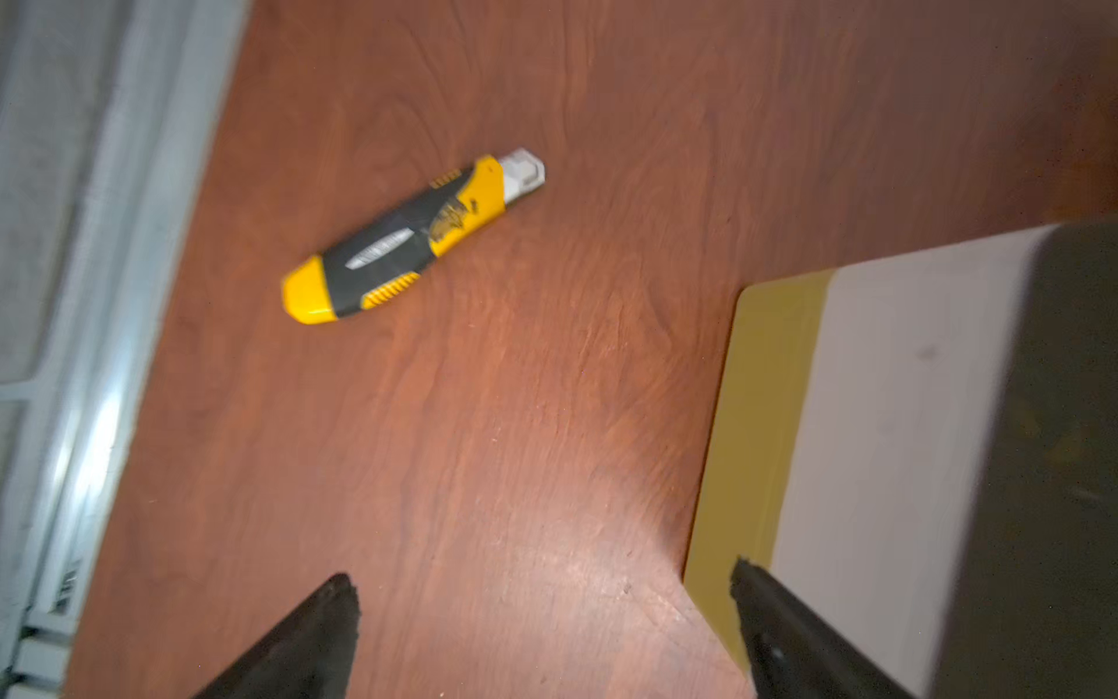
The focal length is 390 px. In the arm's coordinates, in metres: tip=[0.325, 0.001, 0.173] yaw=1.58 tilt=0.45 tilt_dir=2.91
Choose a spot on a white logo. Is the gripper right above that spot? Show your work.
White logo: pixel (393, 239)
Going straight down, the gripper lands at: (522, 437)
Error right in the image ~ -0.070 m
Error up in the image ~ 0.110 m
Image right, in the arm's axes = (cos(yaw), sin(yaw)) = (cos(1.58), sin(1.58)) = (-0.009, 1.000)
Image up, in the arm's axes = (-sin(yaw), cos(yaw)) = (-1.000, -0.009)
Move = error right * image right + error up * image up = -0.070 * (-0.009, 1.000) + 0.110 * (-1.000, -0.009) = (-0.109, -0.071) m
New position = tip + move = (0.325, 0.001) + (-0.109, -0.071) = (0.216, -0.070) m
Distance to move = sqrt((-0.109)**2 + (-0.071)**2) = 0.130 m
Lined up (within 0.02 m)? 0.130 >= 0.02, so no
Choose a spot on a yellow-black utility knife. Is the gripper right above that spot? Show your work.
Yellow-black utility knife: pixel (347, 280)
Going straight down, the gripper lands at: (522, 437)
Error right in the image ~ -0.095 m
Error up in the image ~ 0.088 m
Image right, in the arm's axes = (cos(yaw), sin(yaw)) = (cos(1.58), sin(1.58)) = (-0.009, 1.000)
Image up, in the arm's axes = (-sin(yaw), cos(yaw)) = (-1.000, -0.009)
Move = error right * image right + error up * image up = -0.095 * (-0.009, 1.000) + 0.088 * (-1.000, -0.009) = (-0.087, -0.096) m
New position = tip + move = (0.325, 0.001) + (-0.087, -0.096) = (0.238, -0.095) m
Distance to move = sqrt((-0.087)**2 + (-0.096)**2) = 0.130 m
Lined up (within 0.02 m)? 0.130 >= 0.02, so no
